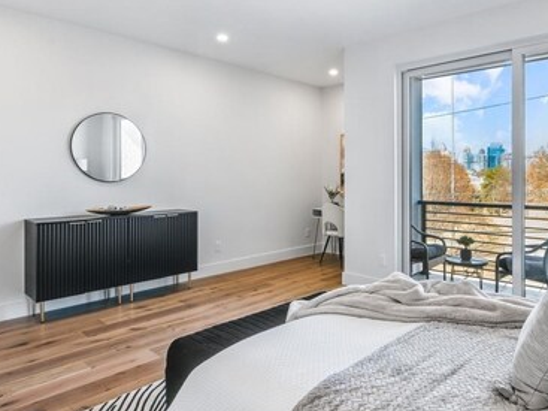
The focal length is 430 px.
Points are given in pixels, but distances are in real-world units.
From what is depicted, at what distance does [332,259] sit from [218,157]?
2.09 m

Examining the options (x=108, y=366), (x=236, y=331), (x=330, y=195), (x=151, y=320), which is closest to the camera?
(x=236, y=331)

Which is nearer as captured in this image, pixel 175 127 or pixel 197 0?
pixel 197 0

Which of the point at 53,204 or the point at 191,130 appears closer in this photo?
the point at 53,204

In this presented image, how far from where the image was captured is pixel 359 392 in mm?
1225

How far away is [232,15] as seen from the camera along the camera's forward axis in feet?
12.0

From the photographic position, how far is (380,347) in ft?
5.01

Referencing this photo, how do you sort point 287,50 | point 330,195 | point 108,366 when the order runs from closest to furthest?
point 108,366 < point 287,50 < point 330,195

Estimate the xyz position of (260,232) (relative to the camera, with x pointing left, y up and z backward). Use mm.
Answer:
(128, -335, -5679)

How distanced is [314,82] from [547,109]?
11.6 ft

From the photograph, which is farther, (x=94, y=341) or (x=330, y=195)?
(x=330, y=195)

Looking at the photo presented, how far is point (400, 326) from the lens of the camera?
1737mm

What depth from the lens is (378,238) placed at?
4169 millimetres

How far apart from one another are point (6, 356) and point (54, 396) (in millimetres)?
822

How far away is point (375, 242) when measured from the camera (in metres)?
4.20

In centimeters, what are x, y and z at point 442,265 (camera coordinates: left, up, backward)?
(-161, -57, -386)

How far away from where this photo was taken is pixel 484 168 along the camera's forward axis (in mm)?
3425

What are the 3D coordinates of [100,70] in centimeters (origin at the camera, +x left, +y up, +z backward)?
(160, 129, -431)

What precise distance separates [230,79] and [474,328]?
14.2 feet

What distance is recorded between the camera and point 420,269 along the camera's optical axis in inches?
158

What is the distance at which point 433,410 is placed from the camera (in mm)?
1104

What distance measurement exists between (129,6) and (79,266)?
2.19m

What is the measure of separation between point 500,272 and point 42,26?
4450 millimetres
